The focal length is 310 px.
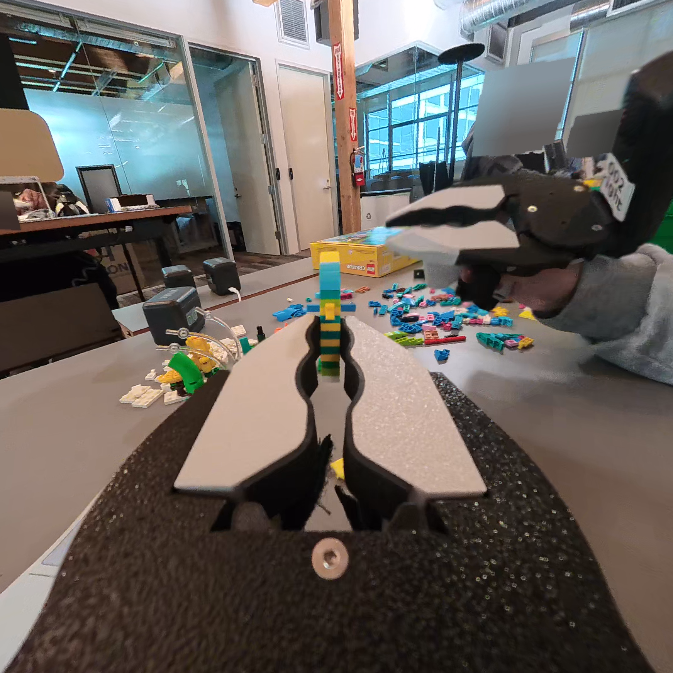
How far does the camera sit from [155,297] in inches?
15.46

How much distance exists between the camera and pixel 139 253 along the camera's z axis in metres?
3.533

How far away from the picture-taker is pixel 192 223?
151.91 inches

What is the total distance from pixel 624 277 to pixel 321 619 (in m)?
0.320

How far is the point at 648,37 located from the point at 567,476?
7676 mm

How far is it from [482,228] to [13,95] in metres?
1.689

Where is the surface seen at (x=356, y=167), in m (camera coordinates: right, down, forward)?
(0.218, -1.937, 3.616)

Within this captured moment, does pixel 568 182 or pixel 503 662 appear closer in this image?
pixel 503 662

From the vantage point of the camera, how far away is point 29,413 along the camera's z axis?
0.282 meters

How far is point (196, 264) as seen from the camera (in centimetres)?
404.7

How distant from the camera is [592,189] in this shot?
24.0cm

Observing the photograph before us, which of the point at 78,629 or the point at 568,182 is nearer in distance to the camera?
the point at 78,629

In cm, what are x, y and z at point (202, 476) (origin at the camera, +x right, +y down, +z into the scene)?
(-2.8, 2.9, 6.4)

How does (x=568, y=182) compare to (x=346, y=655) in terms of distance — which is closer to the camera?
(x=346, y=655)

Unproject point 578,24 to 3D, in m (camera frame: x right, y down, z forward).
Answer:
(3.524, -4.566, 4.771)

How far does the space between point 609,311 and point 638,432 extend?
0.099 m

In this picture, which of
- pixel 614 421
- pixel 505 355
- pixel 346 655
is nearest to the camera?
pixel 346 655

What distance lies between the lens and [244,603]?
43mm

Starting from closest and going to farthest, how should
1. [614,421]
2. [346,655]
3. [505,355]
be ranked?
[346,655] → [614,421] → [505,355]

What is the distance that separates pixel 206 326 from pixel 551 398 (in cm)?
42.2

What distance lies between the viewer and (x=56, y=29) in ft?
8.637

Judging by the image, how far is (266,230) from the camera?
4892mm

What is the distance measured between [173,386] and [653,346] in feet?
1.292
